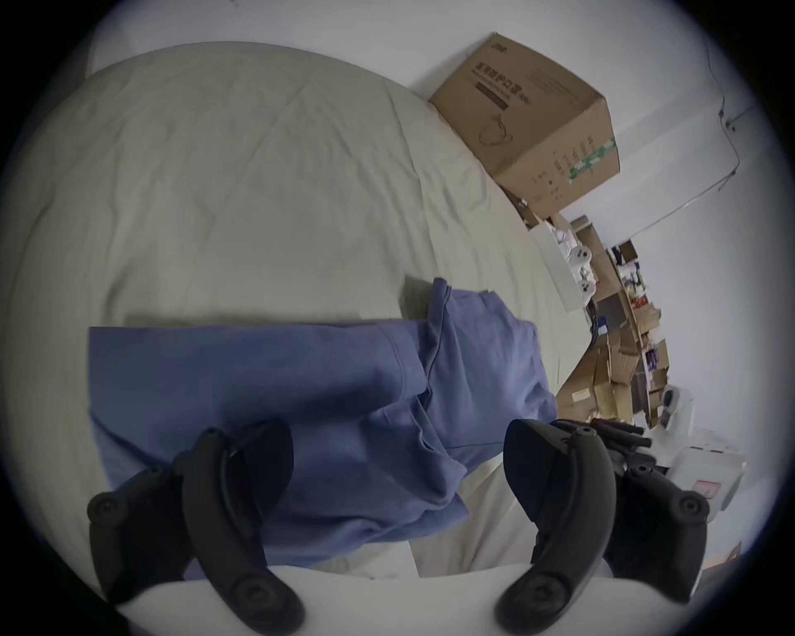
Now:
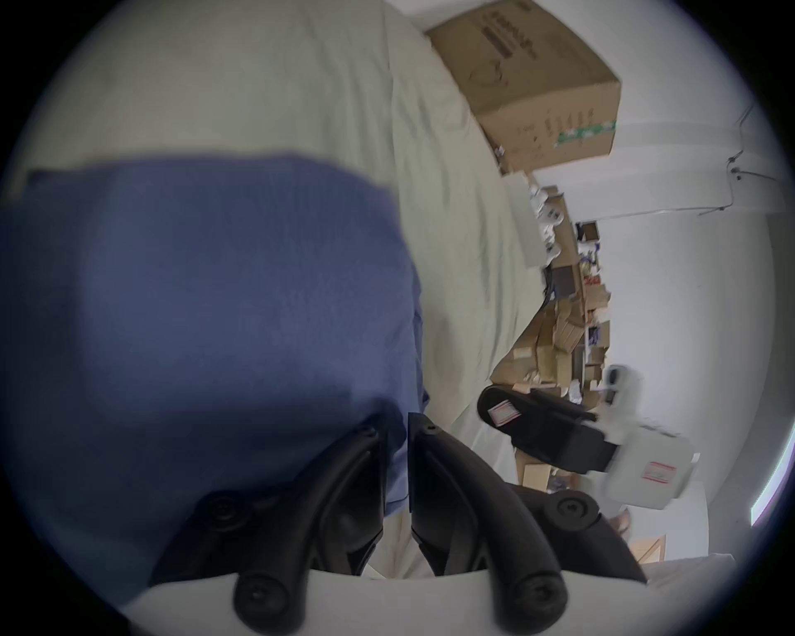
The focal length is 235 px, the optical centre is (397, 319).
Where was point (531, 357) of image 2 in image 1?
[590, 397]
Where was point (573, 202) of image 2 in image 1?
[602, 230]
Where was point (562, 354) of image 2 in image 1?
[620, 387]
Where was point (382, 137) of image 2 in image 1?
[423, 243]
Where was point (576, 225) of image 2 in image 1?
[613, 250]
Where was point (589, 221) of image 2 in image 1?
[624, 241]
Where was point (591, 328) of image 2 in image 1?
[648, 352]
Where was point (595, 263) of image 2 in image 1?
[639, 283]
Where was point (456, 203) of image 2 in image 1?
[489, 278]
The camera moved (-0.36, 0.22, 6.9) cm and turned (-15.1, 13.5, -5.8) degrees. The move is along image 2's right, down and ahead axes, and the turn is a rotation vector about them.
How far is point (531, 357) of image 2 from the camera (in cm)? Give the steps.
Same point in image 1: (590, 397)
Lens distortion: too large to triangulate
Depth ≈ 114.3 cm
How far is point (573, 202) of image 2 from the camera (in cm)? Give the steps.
Same point in image 1: (602, 230)
Lens distortion: too large to triangulate
Depth ≈ 188.2 cm
